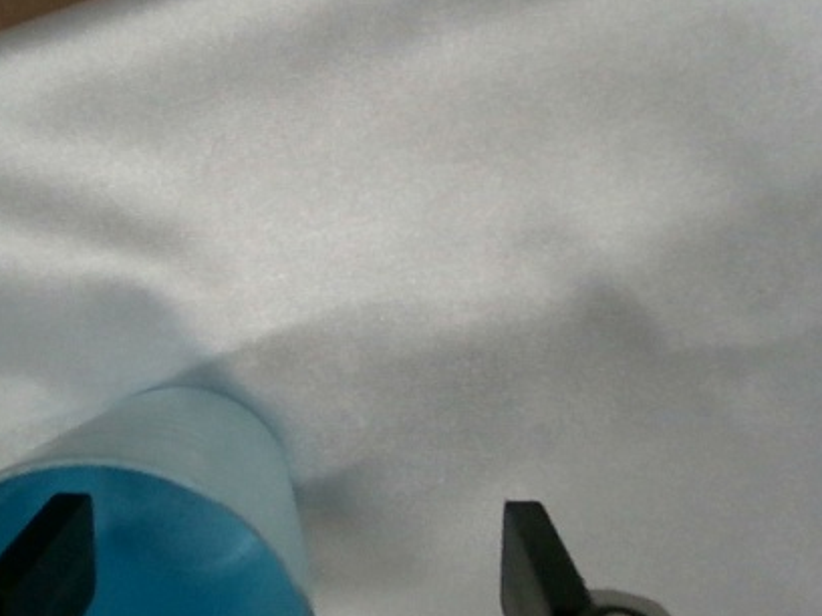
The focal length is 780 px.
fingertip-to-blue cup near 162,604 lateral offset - 1.5 inches to the left
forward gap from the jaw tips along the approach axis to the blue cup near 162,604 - 1.4 inches
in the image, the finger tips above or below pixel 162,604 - above
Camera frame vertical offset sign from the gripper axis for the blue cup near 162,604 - down
